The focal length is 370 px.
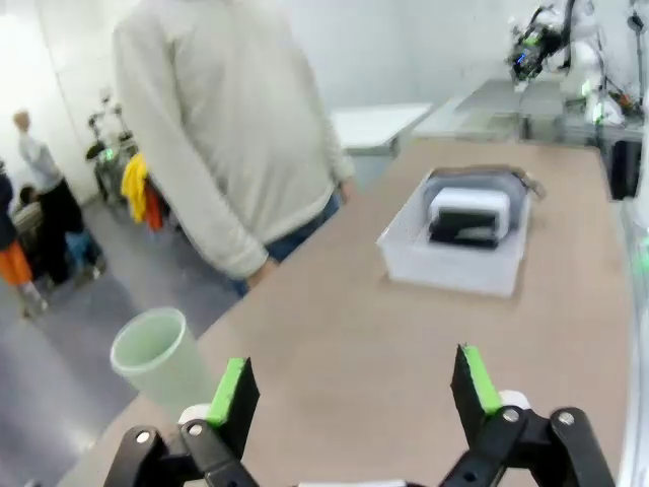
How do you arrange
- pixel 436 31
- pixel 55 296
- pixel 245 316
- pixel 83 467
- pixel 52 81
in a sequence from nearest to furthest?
pixel 83 467, pixel 245 316, pixel 55 296, pixel 436 31, pixel 52 81

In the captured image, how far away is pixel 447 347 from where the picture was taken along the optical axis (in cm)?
43.6

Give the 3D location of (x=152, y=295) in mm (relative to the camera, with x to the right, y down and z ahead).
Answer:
(-1120, 303, 2205)

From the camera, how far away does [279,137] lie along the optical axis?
2.297ft

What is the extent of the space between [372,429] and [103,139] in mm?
4682

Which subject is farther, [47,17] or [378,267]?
[47,17]

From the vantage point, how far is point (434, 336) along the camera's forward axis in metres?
0.46

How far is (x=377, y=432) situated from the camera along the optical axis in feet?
1.18

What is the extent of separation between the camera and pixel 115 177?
3.46m

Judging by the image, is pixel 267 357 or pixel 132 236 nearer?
pixel 267 357

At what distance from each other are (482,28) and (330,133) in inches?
114.02

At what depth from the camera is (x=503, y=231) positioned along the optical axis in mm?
580

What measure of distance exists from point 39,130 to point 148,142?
4.75 metres

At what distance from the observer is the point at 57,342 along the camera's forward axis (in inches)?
77.53

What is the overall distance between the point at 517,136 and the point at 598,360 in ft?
5.65

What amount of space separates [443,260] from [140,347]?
1.339 feet

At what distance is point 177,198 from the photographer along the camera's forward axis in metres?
0.61

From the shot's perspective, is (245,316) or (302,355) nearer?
(302,355)

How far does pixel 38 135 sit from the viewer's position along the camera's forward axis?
3575 millimetres

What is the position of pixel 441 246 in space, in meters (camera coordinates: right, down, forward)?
(0.206, -0.006, 0.626)

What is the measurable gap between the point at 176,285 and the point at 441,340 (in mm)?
2120

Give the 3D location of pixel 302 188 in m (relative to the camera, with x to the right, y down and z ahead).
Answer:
(-0.048, -0.131, 0.784)

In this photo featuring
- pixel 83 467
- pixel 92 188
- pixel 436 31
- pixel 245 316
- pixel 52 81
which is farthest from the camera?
pixel 92 188
